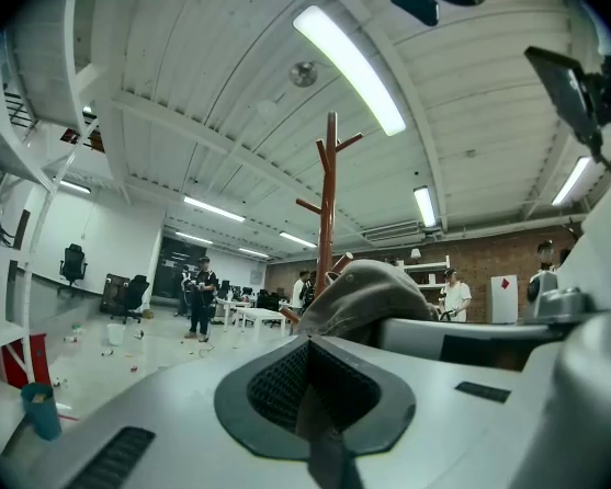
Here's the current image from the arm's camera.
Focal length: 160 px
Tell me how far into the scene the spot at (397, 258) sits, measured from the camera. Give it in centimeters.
around 355.6 cm
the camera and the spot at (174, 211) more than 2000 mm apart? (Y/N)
Y
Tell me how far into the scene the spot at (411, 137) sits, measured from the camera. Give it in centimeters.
around 146.8 cm
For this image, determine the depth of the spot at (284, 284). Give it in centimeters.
around 477.8 cm
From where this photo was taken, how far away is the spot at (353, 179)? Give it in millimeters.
around 2314 mm
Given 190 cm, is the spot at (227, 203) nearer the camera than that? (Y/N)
N
